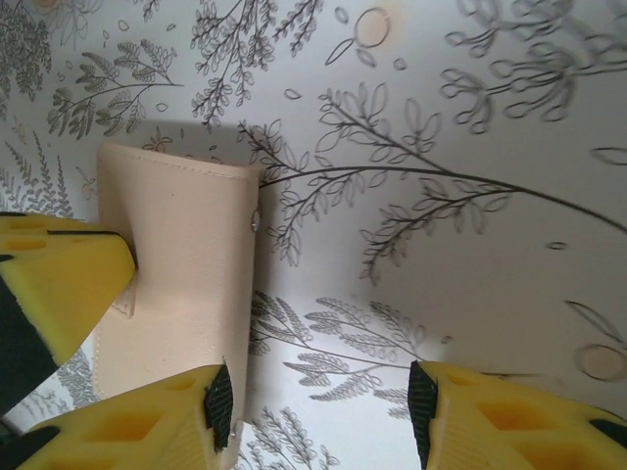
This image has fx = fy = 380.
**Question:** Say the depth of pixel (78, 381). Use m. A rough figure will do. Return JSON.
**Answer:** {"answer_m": 0.24}

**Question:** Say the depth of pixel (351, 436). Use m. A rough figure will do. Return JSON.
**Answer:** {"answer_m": 0.12}

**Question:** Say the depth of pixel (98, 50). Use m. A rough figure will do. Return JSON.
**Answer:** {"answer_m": 0.16}

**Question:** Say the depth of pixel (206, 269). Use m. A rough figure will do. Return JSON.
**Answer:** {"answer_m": 0.12}

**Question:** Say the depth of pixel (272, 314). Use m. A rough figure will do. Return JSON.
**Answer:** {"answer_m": 0.13}

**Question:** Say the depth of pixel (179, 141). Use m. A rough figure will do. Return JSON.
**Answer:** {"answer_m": 0.14}

